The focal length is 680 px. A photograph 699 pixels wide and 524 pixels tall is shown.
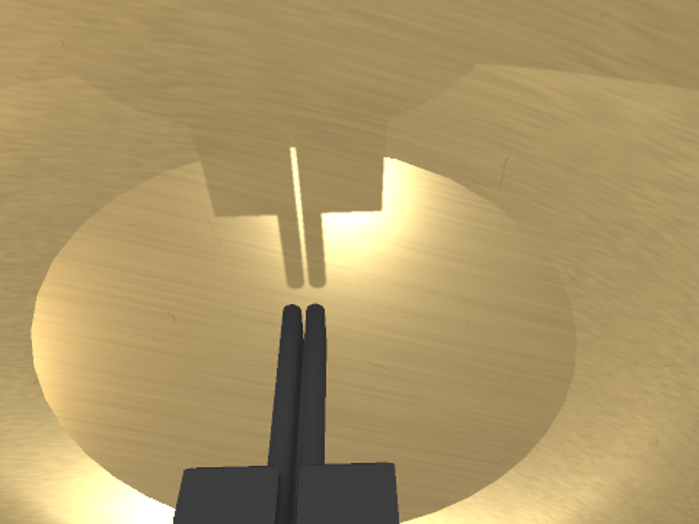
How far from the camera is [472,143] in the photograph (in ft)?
0.398

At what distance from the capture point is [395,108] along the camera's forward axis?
0.116 m

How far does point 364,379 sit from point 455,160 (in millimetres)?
62

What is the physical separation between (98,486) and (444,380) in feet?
0.323

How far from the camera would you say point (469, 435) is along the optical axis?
0.576 ft

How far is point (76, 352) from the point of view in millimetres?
155

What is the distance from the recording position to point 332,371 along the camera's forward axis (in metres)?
0.161

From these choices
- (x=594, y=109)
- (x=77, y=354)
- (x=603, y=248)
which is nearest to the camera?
(x=594, y=109)

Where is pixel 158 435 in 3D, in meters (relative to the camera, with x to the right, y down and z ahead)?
(-0.049, 0.045, 0.173)

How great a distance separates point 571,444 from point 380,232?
83 millimetres

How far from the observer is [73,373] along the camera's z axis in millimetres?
159

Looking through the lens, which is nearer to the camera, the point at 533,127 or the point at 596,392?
the point at 533,127

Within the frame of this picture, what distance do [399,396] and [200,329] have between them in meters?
0.051

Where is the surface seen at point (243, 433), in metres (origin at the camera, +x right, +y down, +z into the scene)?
(-0.027, 0.044, 0.173)

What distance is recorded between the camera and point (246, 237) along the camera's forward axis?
0.450 ft

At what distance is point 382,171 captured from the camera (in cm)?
12.8

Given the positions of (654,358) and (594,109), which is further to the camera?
(654,358)
